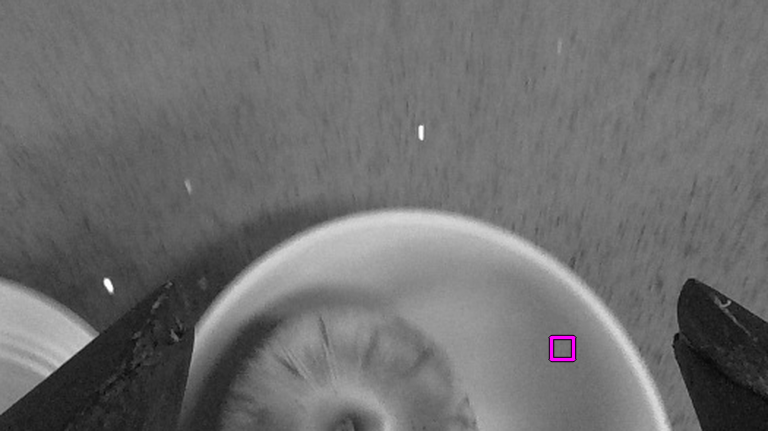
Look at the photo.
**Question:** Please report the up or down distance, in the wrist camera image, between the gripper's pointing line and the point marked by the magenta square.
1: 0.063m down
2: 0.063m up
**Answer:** 1

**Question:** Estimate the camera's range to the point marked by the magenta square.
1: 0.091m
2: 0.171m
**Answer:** 2

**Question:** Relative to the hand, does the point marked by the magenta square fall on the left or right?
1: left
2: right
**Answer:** 2

